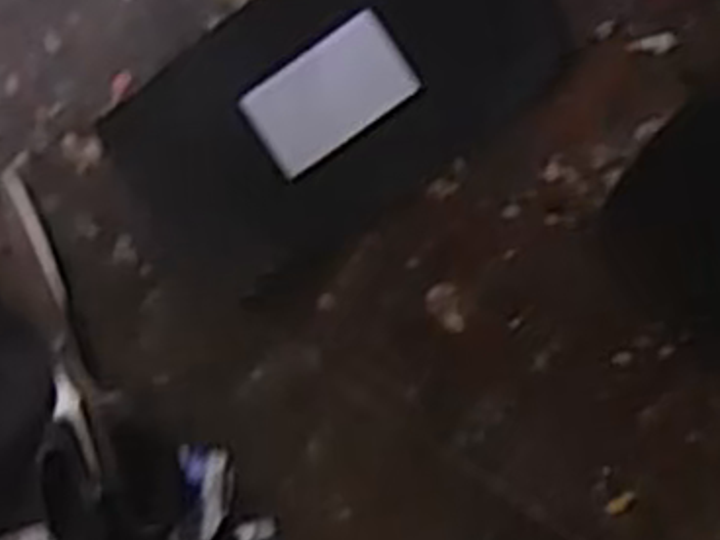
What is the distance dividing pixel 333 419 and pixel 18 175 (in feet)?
0.693

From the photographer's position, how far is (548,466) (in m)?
0.699

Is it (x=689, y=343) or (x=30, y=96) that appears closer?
(x=689, y=343)

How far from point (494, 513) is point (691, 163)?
7.72 inches

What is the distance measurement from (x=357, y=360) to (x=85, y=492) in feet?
0.497

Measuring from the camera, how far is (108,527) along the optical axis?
74.2 cm

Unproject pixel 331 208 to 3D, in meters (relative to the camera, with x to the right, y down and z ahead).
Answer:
(-0.014, -0.032, 0.724)

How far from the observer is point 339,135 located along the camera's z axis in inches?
28.48

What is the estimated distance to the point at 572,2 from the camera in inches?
27.00

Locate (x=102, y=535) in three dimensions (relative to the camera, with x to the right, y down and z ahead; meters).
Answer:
(-0.127, 0.131, 0.743)

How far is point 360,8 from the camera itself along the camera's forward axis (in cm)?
71.8

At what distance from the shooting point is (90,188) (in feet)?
2.481

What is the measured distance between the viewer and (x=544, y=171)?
0.693 m

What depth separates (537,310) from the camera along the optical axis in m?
0.700

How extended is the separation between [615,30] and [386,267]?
16.4 cm

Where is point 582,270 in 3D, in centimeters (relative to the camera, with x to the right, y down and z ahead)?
(10.9, 0.0, 69.2)

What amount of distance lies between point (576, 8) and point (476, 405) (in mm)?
202

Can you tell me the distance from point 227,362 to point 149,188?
10.0 cm

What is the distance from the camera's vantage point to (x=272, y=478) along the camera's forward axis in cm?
72.8
